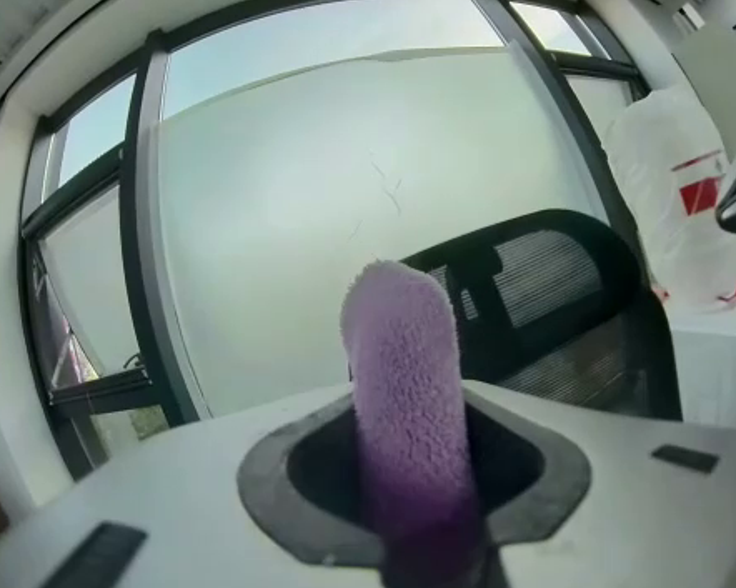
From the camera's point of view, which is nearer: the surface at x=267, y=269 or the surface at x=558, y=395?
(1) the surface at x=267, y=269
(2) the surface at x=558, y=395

2

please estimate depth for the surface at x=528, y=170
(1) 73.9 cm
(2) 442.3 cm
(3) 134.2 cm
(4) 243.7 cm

1

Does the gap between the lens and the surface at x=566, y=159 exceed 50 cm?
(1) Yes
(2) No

1

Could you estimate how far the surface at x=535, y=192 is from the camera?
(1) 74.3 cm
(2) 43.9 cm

1

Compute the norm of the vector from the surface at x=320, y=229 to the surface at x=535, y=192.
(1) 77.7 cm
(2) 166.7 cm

1

